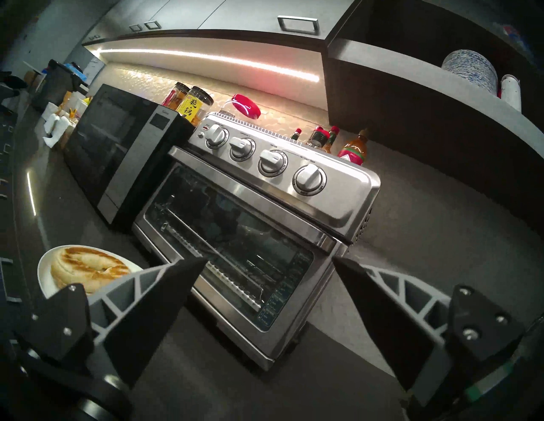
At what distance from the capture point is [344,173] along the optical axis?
0.966 feet

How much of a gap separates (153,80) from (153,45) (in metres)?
0.340

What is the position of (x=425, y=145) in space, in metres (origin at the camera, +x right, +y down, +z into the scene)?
(0.427, -0.165, 0.511)

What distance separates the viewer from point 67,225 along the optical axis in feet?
1.058

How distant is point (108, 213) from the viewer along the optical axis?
42.3cm

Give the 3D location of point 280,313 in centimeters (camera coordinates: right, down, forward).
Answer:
(1.5, 14.7, 27.0)

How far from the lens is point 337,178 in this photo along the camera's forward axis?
29.5 cm

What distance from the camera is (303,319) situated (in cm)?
26.4

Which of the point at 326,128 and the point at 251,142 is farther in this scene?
the point at 326,128

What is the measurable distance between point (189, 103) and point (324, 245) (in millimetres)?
707

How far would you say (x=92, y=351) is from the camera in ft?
0.141

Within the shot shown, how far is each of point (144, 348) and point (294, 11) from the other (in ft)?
2.306

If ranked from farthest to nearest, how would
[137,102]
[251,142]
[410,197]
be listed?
[410,197] > [137,102] > [251,142]

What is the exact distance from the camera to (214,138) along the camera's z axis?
0.385 m

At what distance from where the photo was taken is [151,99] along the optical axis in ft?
3.716

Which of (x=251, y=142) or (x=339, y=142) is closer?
(x=251, y=142)

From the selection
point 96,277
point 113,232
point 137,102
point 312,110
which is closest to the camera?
point 96,277

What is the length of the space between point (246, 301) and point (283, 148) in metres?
0.248

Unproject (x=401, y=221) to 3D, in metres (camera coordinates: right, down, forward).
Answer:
(0.395, 0.047, 0.584)

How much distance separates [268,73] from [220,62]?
0.251 m

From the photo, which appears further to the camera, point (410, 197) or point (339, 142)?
point (339, 142)

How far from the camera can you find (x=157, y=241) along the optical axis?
1.252 feet

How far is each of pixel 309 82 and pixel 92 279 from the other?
2.369 feet
